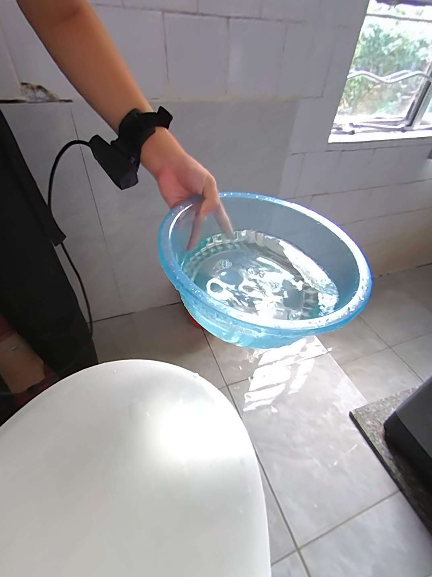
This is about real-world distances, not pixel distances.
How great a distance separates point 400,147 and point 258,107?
626 mm

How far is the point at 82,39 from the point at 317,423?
3.116ft

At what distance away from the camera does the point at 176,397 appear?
382 mm

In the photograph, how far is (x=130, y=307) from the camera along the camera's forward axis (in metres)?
1.07

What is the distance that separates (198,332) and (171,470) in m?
0.70

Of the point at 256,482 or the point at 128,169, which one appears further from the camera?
the point at 128,169

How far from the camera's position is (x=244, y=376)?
910 mm

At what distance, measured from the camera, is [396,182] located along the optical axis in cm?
111.5

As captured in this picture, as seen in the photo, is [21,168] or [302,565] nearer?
[21,168]

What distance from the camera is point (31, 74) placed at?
55.8 cm

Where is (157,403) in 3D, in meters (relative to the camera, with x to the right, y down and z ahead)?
(-0.079, 0.157, 0.373)

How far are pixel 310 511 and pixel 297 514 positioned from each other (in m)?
0.04

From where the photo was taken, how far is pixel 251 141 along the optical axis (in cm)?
84.6

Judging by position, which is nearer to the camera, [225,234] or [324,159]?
[225,234]

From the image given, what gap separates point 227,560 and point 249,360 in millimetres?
697

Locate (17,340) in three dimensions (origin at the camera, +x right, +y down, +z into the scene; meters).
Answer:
(-0.486, 0.128, 0.671)

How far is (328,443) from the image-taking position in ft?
2.51

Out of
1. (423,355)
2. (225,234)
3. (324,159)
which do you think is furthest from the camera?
(423,355)

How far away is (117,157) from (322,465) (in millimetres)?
843

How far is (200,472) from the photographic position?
318mm

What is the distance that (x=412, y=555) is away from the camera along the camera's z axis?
1.958 feet

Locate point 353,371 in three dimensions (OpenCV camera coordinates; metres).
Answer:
(0.565, 0.342, 1.123)

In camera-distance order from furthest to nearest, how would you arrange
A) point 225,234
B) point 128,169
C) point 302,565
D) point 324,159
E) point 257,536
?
point 324,159 → point 302,565 → point 225,234 → point 128,169 → point 257,536
